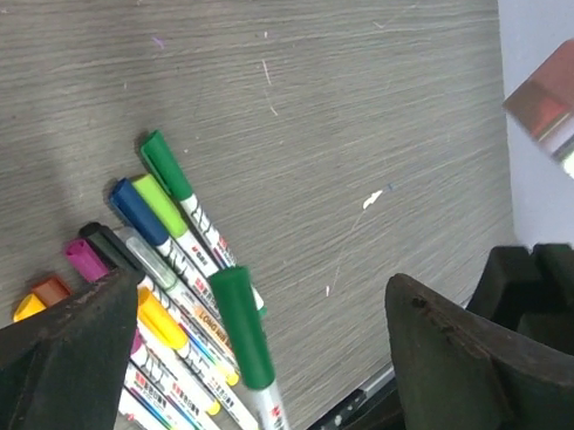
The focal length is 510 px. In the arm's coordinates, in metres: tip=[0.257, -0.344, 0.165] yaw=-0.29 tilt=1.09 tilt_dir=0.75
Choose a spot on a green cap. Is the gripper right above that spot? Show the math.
Green cap: at (231, 280)
Going straight down, the gripper lands at: (65, 256)
Gap right in the picture ≈ -0.009 m, after correcting for the viewing angle (in raw pixels, the point is right of the landing spot)
Gap up in the picture ≈ 0.001 m
Picture right, in the arm's axes = (cos(yaw), sin(yaw)) = (cos(-0.29), sin(-0.29)) = (0.958, -0.286)
Picture up, in the arm's axes = (-sin(yaw), cos(yaw)) = (0.286, 0.958)
Move = gap right · picture right + gap up · picture up = -0.009 · (0.958, -0.286) + 0.001 · (0.286, 0.958) = (-0.008, 0.004) m
New position = tip + move = (0.257, -0.344) + (-0.008, 0.004) = (0.249, -0.340) m
Length of the move = √((-0.008)² + 0.004²) = 0.009 m
Lined up (within 0.02 m)? 0.009 < 0.02, so yes
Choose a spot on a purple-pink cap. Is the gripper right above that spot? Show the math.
Purple-pink cap: at (79, 252)
Going straight down, the gripper lands at: (65, 256)
Gap right in the picture ≈ 0.006 m
Gap up in the picture ≈ 0.002 m
Picture right, in the arm's axes = (cos(yaw), sin(yaw)) = (cos(-0.29), sin(-0.29)) = (0.958, -0.286)
Picture up, in the arm's axes = (-sin(yaw), cos(yaw)) = (0.286, 0.958)
Move = gap right · picture right + gap up · picture up = 0.006 · (0.958, -0.286) + 0.002 · (0.286, 0.958) = (0.006, 0.000) m
New position = tip + move = (0.257, -0.344) + (0.006, 0.000) = (0.263, -0.344) m
Length of the move = √(0.006² + 0.000²) = 0.006 m
Lined up (within 0.02 m)? 0.006 < 0.02, so yes
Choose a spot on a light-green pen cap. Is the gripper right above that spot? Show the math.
Light-green pen cap: at (148, 188)
Going straight down, the gripper lands at: (65, 256)
Gap right in the picture ≈ 0.043 m
Gap up in the picture ≈ 0.036 m
Picture right, in the arm's axes = (cos(yaw), sin(yaw)) = (cos(-0.29), sin(-0.29)) = (0.958, -0.286)
Picture up, in the arm's axes = (-sin(yaw), cos(yaw)) = (0.286, 0.958)
Move = gap right · picture right + gap up · picture up = 0.043 · (0.958, -0.286) + 0.036 · (0.286, 0.958) = (0.051, 0.022) m
New position = tip + move = (0.257, -0.344) + (0.051, 0.022) = (0.308, -0.322) m
Length of the move = √(0.051² + 0.022²) = 0.056 m
Lined up (within 0.02 m)? 0.056 ≥ 0.02, so no
